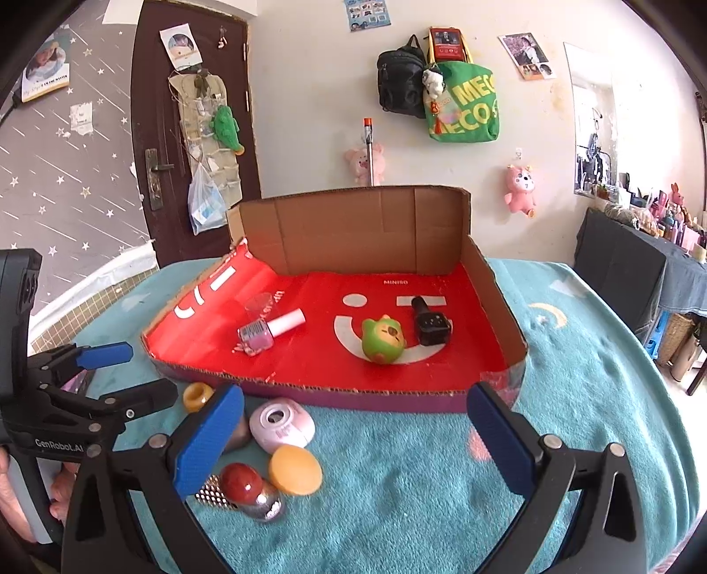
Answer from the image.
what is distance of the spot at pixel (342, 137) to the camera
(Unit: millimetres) 1175
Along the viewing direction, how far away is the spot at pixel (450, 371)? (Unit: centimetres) 23.4
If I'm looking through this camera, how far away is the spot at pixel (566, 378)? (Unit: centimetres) 20.3
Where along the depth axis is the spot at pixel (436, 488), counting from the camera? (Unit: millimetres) 146
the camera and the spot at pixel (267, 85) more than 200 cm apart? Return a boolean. false
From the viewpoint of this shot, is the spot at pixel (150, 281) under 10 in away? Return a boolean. false
